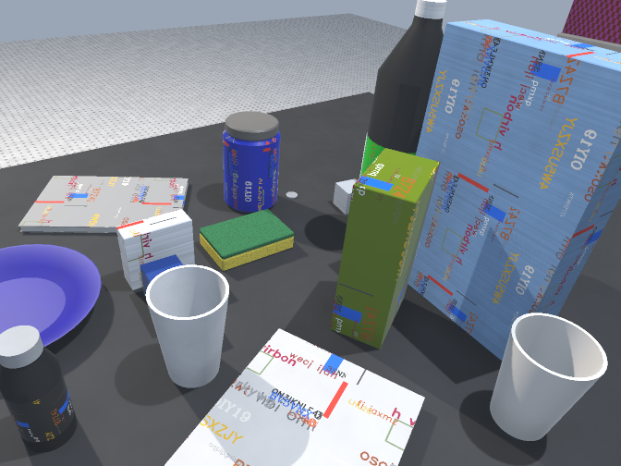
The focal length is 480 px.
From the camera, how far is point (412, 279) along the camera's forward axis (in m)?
0.596

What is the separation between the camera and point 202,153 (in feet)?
2.819

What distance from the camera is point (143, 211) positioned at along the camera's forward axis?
67.1 cm

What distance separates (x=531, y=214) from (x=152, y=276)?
0.383 m

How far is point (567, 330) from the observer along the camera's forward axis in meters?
0.430

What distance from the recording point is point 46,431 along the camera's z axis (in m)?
0.371

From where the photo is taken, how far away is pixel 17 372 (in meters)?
0.336

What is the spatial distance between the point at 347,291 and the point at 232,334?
0.133 metres

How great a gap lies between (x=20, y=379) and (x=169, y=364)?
0.126 metres

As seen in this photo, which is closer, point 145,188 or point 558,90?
point 558,90

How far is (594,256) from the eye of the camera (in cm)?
69.6

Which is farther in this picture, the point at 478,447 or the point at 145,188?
the point at 145,188

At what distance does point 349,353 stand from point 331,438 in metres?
0.111

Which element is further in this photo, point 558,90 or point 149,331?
point 149,331

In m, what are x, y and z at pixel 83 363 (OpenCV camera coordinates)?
(-0.224, 0.129, 0.459)

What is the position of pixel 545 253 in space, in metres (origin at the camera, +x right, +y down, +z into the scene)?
(0.212, 0.019, 0.439)

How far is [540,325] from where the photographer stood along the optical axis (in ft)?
1.436
